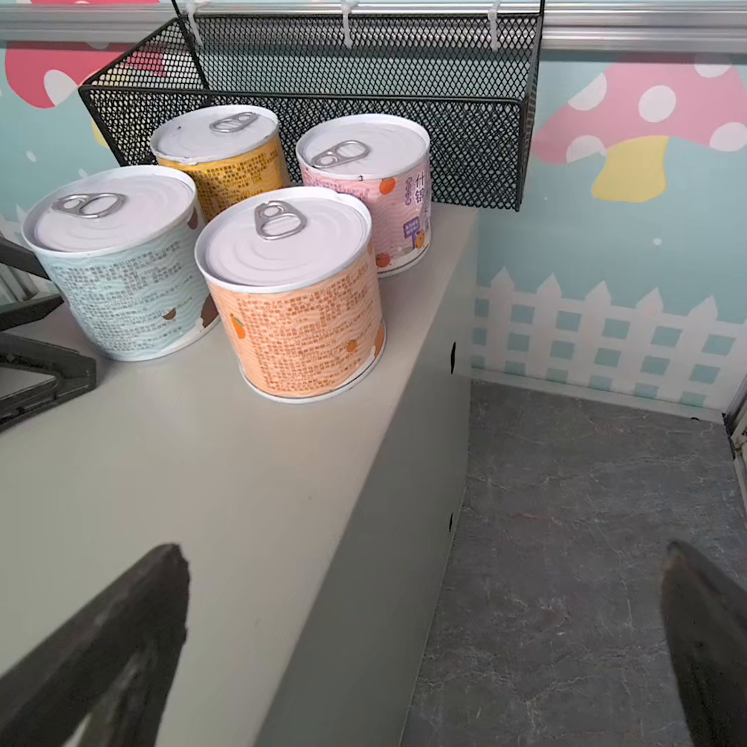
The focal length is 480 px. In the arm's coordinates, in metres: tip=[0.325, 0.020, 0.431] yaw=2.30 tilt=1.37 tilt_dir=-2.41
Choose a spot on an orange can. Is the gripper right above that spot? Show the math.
Orange can: pixel (283, 255)
Going straight down, the gripper lands at: (420, 697)
Error right in the image ~ -0.055 m
Error up in the image ~ 0.127 m
Image right, in the arm's axes = (cos(yaw), sin(yaw)) = (cos(2.30), sin(2.30)) = (-0.666, 0.746)
Image up, in the arm's axes = (-sin(yaw), cos(yaw)) = (-0.746, -0.666)
Move = error right * image right + error up * image up = -0.055 * (-0.666, 0.746) + 0.127 * (-0.746, -0.666) = (-0.058, -0.126) m
New position = tip + move = (0.325, 0.020) + (-0.058, -0.126) = (0.267, -0.106) m
Distance to move = sqrt((-0.058)**2 + (-0.126)**2) = 0.139 m
Lined up (within 0.02 m)? 0.139 >= 0.02, so no
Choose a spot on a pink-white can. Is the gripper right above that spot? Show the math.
Pink-white can: pixel (364, 156)
Going straight down, the gripper lands at: (420, 697)
Error right in the image ~ -0.028 m
Error up in the image ~ 0.209 m
Image right, in the arm's axes = (cos(yaw), sin(yaw)) = (cos(2.30), sin(2.30)) = (-0.666, 0.746)
Image up, in the arm's axes = (-sin(yaw), cos(yaw)) = (-0.746, -0.666)
Move = error right * image right + error up * image up = -0.028 * (-0.666, 0.746) + 0.209 * (-0.746, -0.666) = (-0.137, -0.160) m
New position = tip + move = (0.325, 0.020) + (-0.137, -0.160) = (0.188, -0.140) m
Distance to move = sqrt((-0.137)**2 + (-0.160)**2) = 0.211 m
Lined up (within 0.02 m)? 0.211 >= 0.02, so no
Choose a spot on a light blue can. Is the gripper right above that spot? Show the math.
Light blue can: pixel (111, 234)
Going straight down, the gripper lands at: (420, 697)
Error right in the image ~ -0.137 m
Error up in the image ~ 0.147 m
Image right, in the arm's axes = (cos(yaw), sin(yaw)) = (cos(2.30), sin(2.30)) = (-0.666, 0.746)
Image up, in the arm's axes = (-sin(yaw), cos(yaw)) = (-0.746, -0.666)
Move = error right * image right + error up * image up = -0.137 * (-0.666, 0.746) + 0.147 * (-0.746, -0.666) = (-0.018, -0.200) m
New position = tip + move = (0.325, 0.020) + (-0.018, -0.200) = (0.307, -0.180) m
Distance to move = sqrt((-0.018)**2 + (-0.200)**2) = 0.201 m
Lined up (within 0.02 m)? 0.201 >= 0.02, so no
